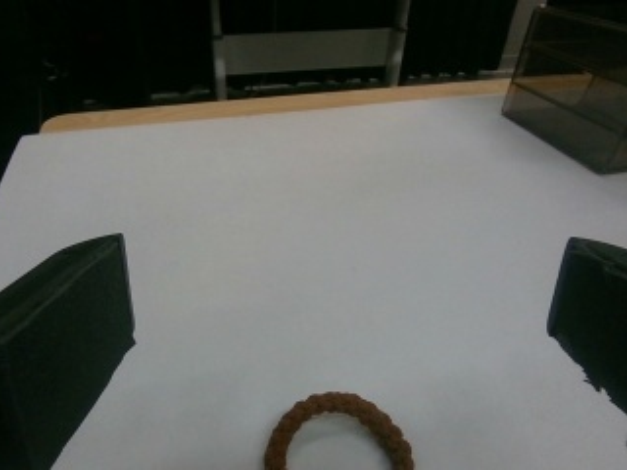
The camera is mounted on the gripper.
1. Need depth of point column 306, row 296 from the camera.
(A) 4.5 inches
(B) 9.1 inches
B
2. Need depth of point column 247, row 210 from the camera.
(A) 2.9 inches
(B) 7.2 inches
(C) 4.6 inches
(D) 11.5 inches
D
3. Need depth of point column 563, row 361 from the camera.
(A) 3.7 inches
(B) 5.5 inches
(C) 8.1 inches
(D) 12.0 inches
C
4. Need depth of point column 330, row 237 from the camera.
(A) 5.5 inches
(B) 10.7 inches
B
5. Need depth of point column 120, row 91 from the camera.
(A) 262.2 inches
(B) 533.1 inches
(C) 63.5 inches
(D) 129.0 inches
C
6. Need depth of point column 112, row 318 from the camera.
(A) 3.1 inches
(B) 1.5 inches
A
